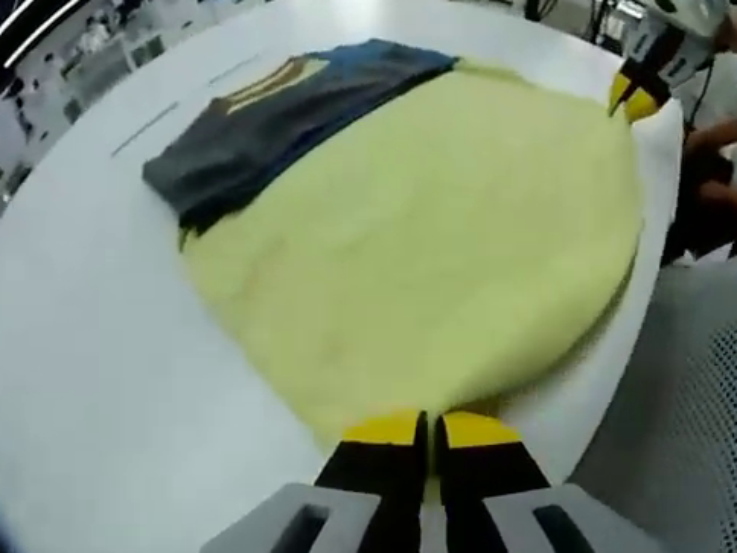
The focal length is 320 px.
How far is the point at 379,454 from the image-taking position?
82 millimetres

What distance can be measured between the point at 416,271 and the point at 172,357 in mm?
159

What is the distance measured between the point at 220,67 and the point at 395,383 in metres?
0.543

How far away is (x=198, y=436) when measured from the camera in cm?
14.6

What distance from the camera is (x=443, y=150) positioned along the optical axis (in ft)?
0.740

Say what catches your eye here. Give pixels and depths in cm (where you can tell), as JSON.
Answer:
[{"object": "folded dark grey garment", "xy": [256, 121], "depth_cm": 27.0}, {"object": "yellow cloth", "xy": [431, 226], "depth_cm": 18.9}, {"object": "white table", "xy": [73, 342]}]

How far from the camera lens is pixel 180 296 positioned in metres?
0.191

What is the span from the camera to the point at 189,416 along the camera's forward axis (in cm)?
15.1

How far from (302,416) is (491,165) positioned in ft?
0.662

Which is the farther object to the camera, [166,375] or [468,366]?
[166,375]

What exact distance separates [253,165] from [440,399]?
21.2cm

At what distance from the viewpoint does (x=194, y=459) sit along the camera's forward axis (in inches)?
5.47

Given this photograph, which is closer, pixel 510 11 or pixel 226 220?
pixel 226 220

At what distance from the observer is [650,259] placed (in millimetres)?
163

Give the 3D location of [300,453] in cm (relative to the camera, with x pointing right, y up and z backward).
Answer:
(-3.6, -8.4, -13.8)

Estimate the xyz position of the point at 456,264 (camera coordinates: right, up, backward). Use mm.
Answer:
(47, 7, -171)

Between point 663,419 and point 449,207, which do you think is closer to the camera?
point 663,419

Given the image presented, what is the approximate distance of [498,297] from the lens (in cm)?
15.3
